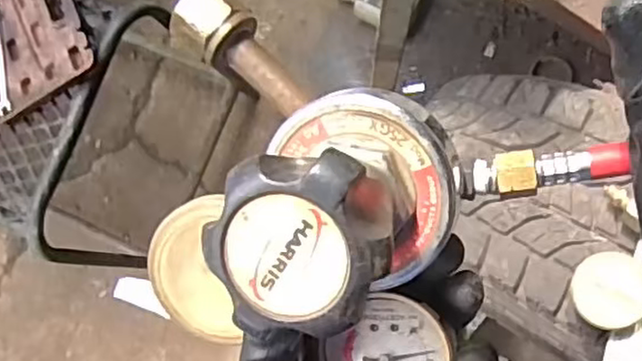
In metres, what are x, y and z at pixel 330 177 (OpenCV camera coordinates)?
(0.003, 0.000, 0.187)

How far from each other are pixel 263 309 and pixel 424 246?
0.080 metres

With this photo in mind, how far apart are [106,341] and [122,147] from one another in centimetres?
46.5

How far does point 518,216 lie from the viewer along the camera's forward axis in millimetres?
692

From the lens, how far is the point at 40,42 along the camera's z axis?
1161 mm

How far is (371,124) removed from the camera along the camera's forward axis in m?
0.254

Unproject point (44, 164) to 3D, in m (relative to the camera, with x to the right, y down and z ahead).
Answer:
(-0.415, -0.019, 1.127)

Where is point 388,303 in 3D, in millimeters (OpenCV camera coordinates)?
(30, 54, 296)

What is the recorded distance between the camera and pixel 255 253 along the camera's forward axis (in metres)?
0.197

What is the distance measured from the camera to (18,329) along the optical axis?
68.55 inches

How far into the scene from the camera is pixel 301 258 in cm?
19.4

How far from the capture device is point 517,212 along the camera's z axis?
0.694m

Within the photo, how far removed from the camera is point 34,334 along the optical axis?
1701 millimetres

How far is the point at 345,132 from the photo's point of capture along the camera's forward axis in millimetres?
258

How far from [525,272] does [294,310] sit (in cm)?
53.4

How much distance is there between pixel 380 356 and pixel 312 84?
1.376 m
